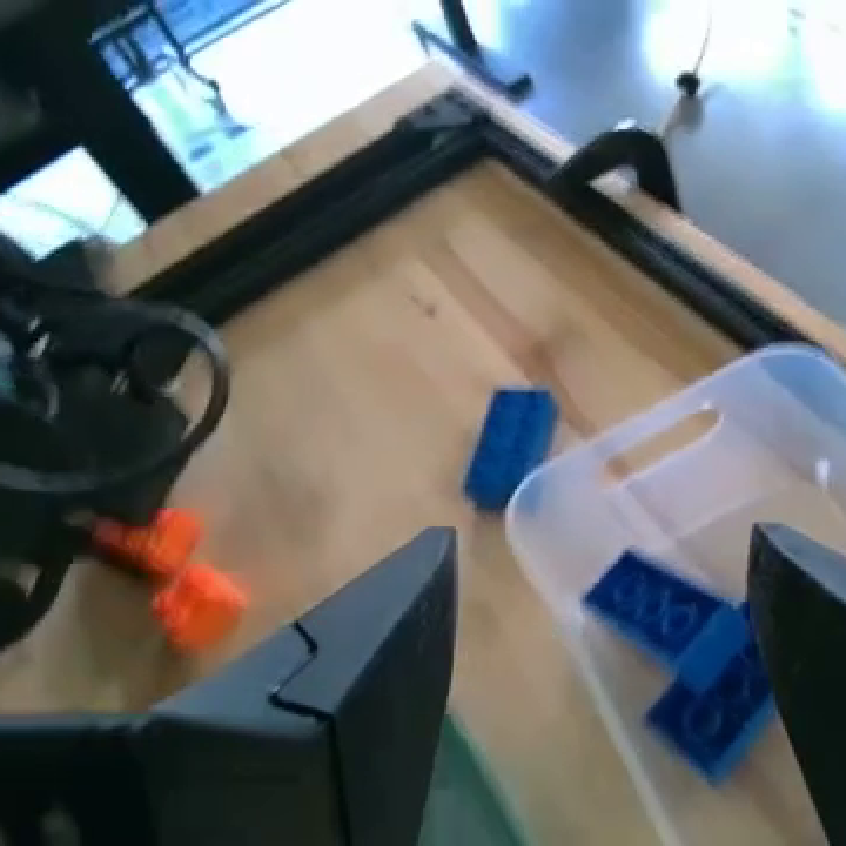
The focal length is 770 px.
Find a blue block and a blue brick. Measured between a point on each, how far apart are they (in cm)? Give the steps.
Blue block: pixel (515, 435), depth ≈ 38.9 cm
Blue brick: pixel (708, 724), depth ≈ 27.6 cm
Difference across the image ≈ 12.7 cm
Depth difference = 38.9 - 27.6 = 11.3 cm
Straight-line distance = √(difference across the image² + depth difference²) = √(12.7² + 11.3²) = 17.0 cm
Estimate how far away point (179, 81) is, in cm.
287.5
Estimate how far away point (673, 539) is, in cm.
35.2
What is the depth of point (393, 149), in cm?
59.1
